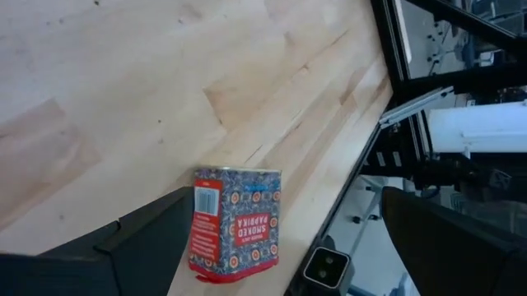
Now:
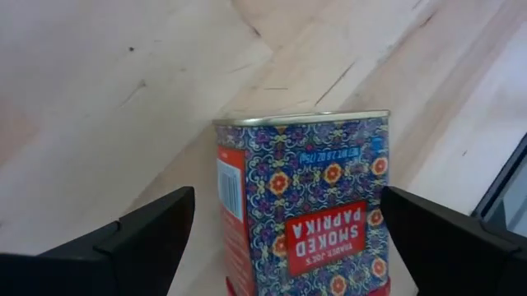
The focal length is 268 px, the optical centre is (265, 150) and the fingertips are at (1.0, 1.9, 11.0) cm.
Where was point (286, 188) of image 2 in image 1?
[237, 201]
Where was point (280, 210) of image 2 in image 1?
[234, 211]
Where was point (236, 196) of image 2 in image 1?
[213, 203]
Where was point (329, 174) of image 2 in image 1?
[255, 197]
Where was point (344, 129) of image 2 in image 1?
[263, 176]
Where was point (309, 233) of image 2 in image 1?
[244, 225]
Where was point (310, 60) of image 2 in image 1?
[243, 139]
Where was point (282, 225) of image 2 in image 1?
[234, 219]
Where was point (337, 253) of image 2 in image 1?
[255, 238]
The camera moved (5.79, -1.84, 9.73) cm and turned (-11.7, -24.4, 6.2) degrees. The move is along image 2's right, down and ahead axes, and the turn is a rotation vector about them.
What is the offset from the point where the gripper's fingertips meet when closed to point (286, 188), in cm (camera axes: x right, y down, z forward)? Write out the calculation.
In image 1: (237, 201)
Lens distortion: small
Corrected for the turn = (237, 201) rotated by (11.7, 24.4, -6.2) degrees = (357, 142)
Parallax in x = 357 − 286 = 71 px
Pixels from centre = 357 − 265 = 92 px
Depth = (focal length × move right − pixels from centre × move ahead) / parallax = (268 × 5.79 − 92 × 9.73) / 71 = (1551.72 − 895.16) / 71 = 656.56 / 71 = 9.2 cm
Right of the camera = (x − centre x) × depth / focal length = (286 − 265) × 9.2 / 268 = 0.7 cm
Down from the camera = (y − centre y) × depth / focal length = (188 − 150) × 9.2 / 268 = 1.3 cm
From the fingertips = (right, down, depth) − fingertips = (0.7, 1.3, 9.2) − (1.0, 1.9, 11.0) = (-0.3, -0.6, -1.8) cm
Between the fingers? maybe
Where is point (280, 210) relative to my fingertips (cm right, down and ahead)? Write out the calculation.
In image 1: (234, 211)
Lens distortion: small
Corrected for the turn = (234, 211) rotated by (11.7, 24.4, -6.2) degrees = (355, 153)
Parallax in x = 355 − 280 = 75 px
Pixels from centre = 355 − 265 = 90 px
Depth = (focal length × move right − pixels from centre × move ahead) / parallax = (268 × 5.79 − 90 × 9.73) / 75 = (1551.72 − 875.7) / 75 = 676.02 / 75 = 9.0 cm
Right of the camera = (x − centre x) × depth / focal length = (280 − 265) × 9.0 / 268 = 0.5 cm
Down from the camera = (y − centre y) × depth / focal length = (210 − 150) × 9.0 / 268 = 2.0 cm
From the fingertips = (right, down, depth) − fingertips = (0.5, 2.0, 9.0) − (1.0, 1.9, 11.0) = (-0.5, 0.1, -2.0) cm
Between the fingers? yes
